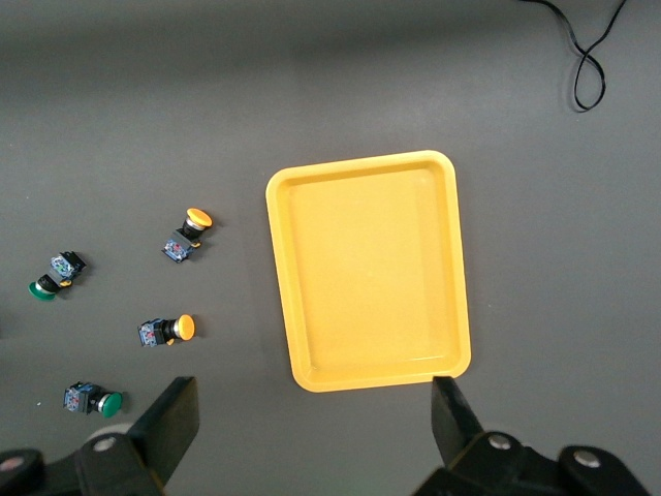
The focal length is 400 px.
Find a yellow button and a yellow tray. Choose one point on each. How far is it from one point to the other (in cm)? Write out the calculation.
Yellow button: pixel (200, 217), depth ≈ 58.1 cm
Yellow tray: pixel (366, 233), depth ≈ 58.9 cm
Gap in the image plane ≈ 24.2 cm
Depth gap = 58.9 − 58.1 = 0.8 cm
Distance = √(gap in the image plane² + depth gap²) = √(24.2² + 0.8²) = 24.2 cm
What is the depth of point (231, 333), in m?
0.63
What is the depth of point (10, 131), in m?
0.60
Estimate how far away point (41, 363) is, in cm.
65.3
